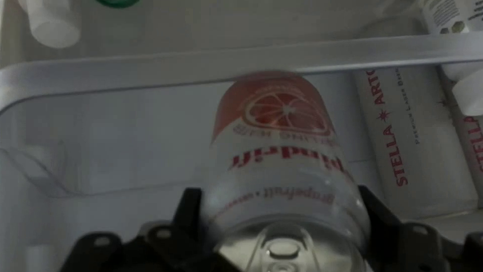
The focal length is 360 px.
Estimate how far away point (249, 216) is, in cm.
12.6
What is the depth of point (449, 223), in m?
0.251
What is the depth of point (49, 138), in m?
0.244
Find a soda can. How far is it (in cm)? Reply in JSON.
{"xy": [282, 175], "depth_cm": 13.3}
